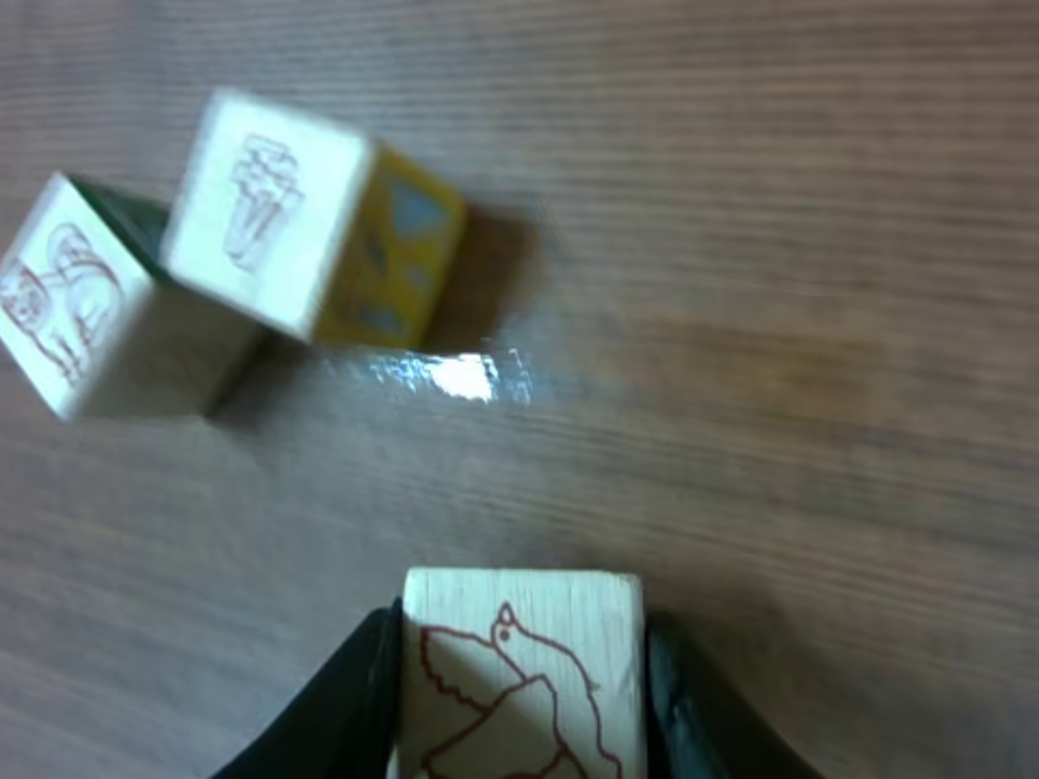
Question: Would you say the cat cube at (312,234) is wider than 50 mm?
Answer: no

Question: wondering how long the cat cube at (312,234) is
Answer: 43 mm

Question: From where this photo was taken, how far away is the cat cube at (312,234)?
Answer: 98 mm

